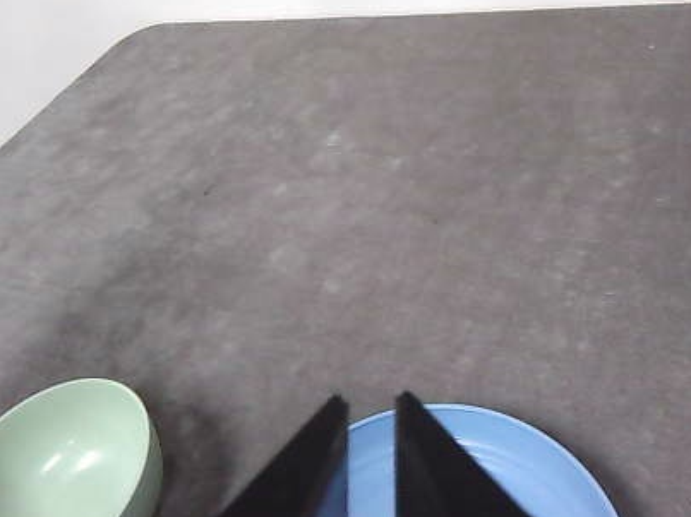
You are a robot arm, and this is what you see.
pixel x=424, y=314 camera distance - 51cm
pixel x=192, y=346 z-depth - 56cm
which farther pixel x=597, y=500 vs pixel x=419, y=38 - pixel x=419, y=38
